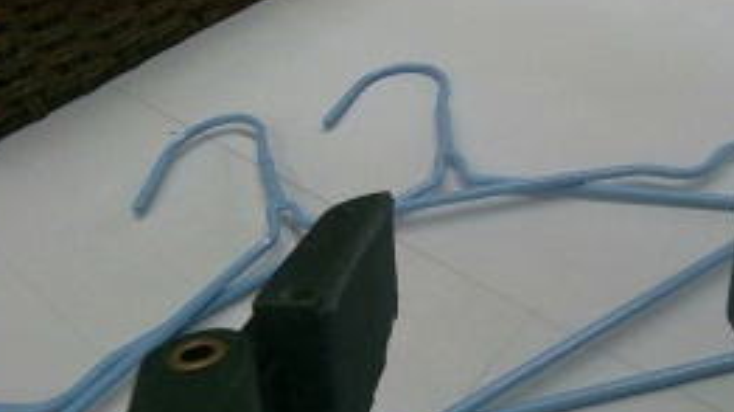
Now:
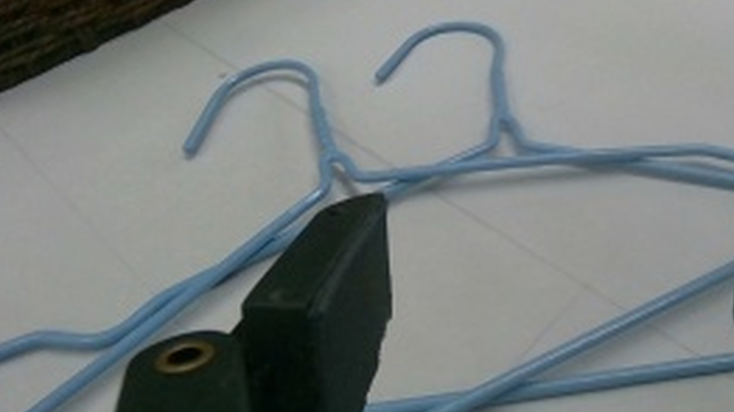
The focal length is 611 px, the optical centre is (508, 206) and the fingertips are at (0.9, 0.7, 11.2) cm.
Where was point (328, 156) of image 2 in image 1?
[276, 205]
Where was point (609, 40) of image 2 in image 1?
[550, 70]
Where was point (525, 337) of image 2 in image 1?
[474, 368]
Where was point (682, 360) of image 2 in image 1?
[630, 377]
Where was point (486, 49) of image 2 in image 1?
[431, 87]
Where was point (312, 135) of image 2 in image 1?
[260, 186]
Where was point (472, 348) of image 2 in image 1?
[422, 383]
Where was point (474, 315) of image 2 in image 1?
[424, 350]
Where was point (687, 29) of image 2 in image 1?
[625, 54]
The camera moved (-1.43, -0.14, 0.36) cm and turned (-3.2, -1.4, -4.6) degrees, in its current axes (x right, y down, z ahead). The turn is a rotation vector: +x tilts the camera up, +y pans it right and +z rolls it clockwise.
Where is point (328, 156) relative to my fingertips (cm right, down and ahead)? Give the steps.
In image 1: (276, 205)
Lens distortion: small
With the camera's turn undone = (276, 205) rotated by (3.2, 1.4, 4.6) degrees = (295, 153)
Parallax in x = 295 - 328 = -33 px
Pixels from centre = 295 - 508 = -213 px
Depth = (focal length × move right - pixels from centre × move ahead) / parallax = (611 × (-1.43) - (-213) × 0.36) / (-33) = (-873.73 - (-76.68)) / (-33) = -797.05 / (-33) = 24.2 cm
Right of the camera = (x - centre x) × depth / focal length = (328 - 508) × 24.2 / 611 = -7.1 cm
Down from the camera = (y - centre y) × depth / focal length = (156 - 206) × 24.2 / 611 = -2.0 cm
Offset = (right, down, depth) - fingertips = (-7.1, -2.0, 24.2) - (0.9, 0.7, 11.2) = (-8.0, -2.7, 13.0) cm
If I closed now, would that point be between the fingertips? no
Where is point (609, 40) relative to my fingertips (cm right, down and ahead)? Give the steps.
In image 1: (550, 70)
Lens distortion: small
With the camera's turn undone = (550, 70) rotated by (3.2, 1.4, 4.6) degrees = (578, 38)
Parallax in x = 578 - 609 = -31 px
Pixels from centre = 578 - 508 = 70 px
Depth = (focal length × move right - pixels from centre × move ahead) / parallax = (611 × (-1.43) - 70 × 0.36) / (-31) = (-873.73 - 25.2) / (-31) = -898.93 / (-31) = 29.0 cm
Right of the camera = (x - centre x) × depth / focal length = (609 - 508) × 29.0 / 611 = 4.8 cm
Down from the camera = (y - centre y) × depth / focal length = (40 - 206) × 29.0 / 611 = -7.9 cm
Offset = (right, down, depth) - fingertips = (4.8, -7.9, 29.0) - (0.9, 0.7, 11.2) = (3.9, -8.6, 17.8) cm
If I closed now, would that point be between the fingertips? no
